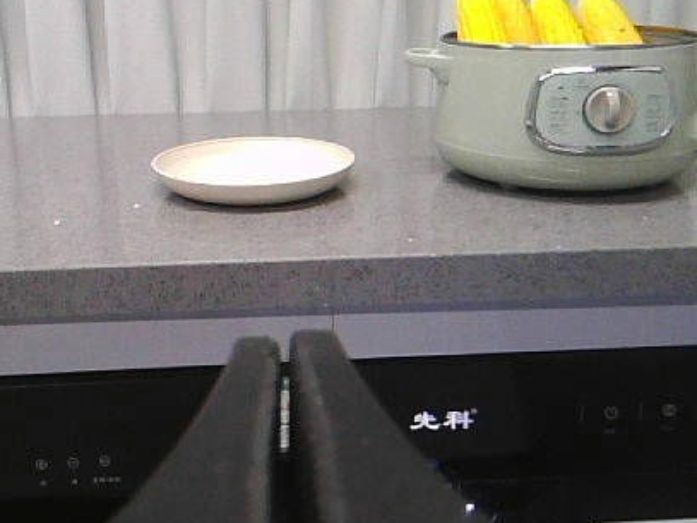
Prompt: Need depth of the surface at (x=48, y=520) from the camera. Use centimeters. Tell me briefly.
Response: Looking through the camera, the surface at (x=48, y=520) is about 67.8 cm away.

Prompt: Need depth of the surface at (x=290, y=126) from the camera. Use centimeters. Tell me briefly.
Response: Looking through the camera, the surface at (x=290, y=126) is about 116.9 cm away.

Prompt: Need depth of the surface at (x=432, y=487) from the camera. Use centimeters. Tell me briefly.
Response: Looking through the camera, the surface at (x=432, y=487) is about 8.4 cm away.

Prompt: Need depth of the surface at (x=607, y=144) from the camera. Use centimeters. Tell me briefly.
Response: Looking through the camera, the surface at (x=607, y=144) is about 75.6 cm away.

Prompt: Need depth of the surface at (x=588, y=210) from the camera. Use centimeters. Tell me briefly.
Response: Looking through the camera, the surface at (x=588, y=210) is about 76.2 cm away.

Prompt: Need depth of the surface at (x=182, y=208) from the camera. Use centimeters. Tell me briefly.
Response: Looking through the camera, the surface at (x=182, y=208) is about 76.2 cm away.

